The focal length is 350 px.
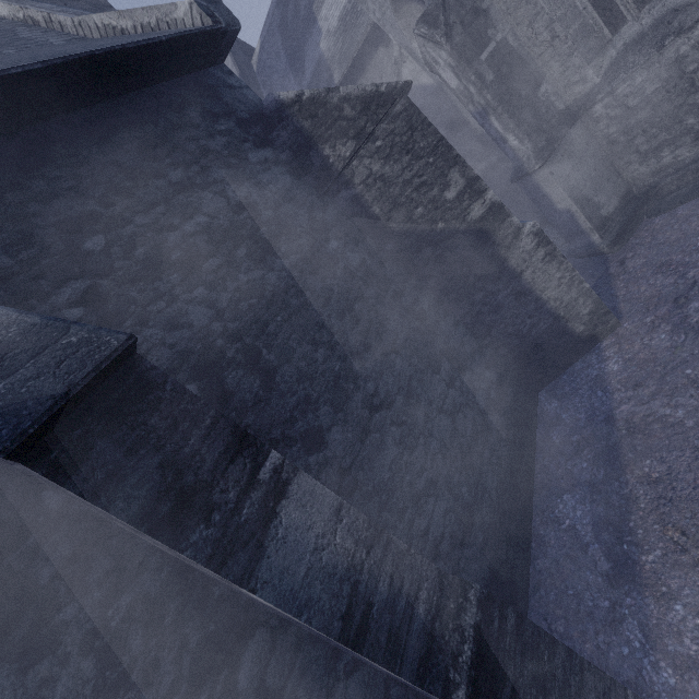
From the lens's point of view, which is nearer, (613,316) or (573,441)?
(573,441)

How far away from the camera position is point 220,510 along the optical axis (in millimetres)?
1731

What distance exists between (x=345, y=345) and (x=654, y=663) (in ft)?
13.0

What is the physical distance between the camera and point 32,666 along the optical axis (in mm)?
1912

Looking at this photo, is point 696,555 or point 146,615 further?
point 696,555

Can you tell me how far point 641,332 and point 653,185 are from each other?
134 inches

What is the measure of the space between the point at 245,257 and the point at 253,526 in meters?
2.78

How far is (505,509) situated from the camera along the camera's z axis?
446cm

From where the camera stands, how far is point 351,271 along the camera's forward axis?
4.57 metres

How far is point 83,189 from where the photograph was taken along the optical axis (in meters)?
3.06

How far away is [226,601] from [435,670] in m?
1.46

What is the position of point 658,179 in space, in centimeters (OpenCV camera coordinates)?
(571, -314, 646)

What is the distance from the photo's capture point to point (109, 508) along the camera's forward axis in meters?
1.50

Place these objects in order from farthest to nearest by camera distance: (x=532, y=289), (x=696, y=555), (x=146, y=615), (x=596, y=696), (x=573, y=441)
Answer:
(x=532, y=289)
(x=573, y=441)
(x=696, y=555)
(x=596, y=696)
(x=146, y=615)

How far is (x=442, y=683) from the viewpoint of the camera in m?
1.95

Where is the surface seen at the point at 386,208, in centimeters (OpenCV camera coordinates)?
(52, -200, 494)

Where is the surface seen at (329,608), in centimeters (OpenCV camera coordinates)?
(-11, 136, 184)

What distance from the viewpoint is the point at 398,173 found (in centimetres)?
476

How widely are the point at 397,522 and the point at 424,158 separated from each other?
14.7 ft

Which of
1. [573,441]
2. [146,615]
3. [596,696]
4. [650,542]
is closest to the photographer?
[146,615]

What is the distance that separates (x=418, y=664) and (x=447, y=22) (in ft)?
26.6

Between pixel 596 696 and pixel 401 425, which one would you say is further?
pixel 401 425

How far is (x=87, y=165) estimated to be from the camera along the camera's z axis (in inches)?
124
